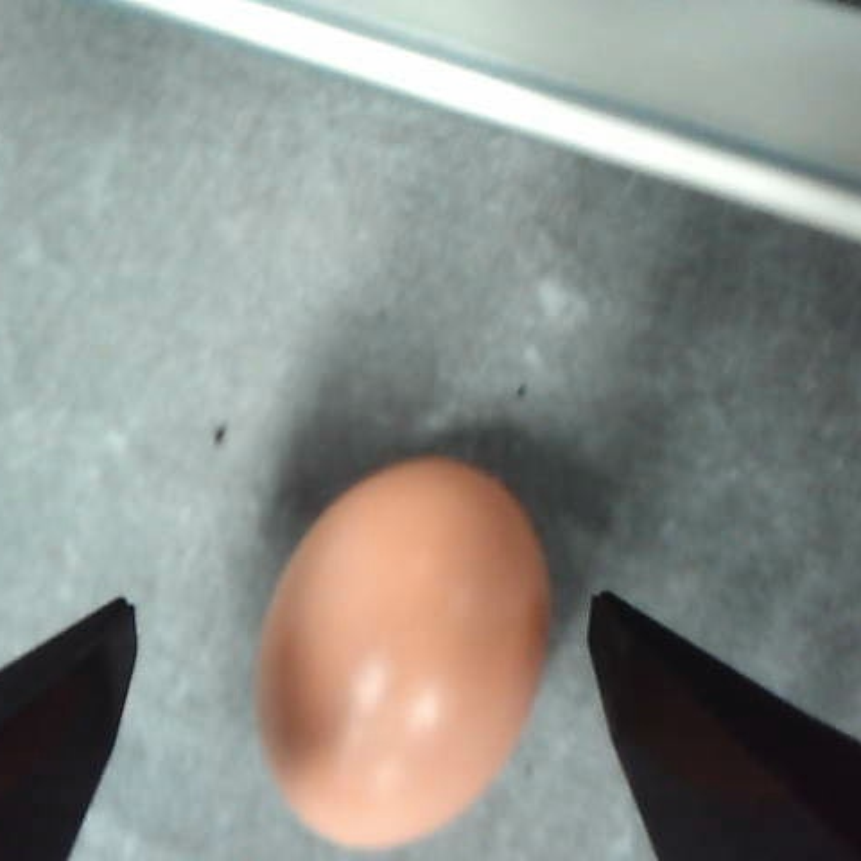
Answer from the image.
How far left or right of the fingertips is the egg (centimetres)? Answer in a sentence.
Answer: The arm's lateral step to align the jaws with the egg is 0.5 cm right.
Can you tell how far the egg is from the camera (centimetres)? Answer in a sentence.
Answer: From where the picture was taken, the egg is about 11.0 cm away.
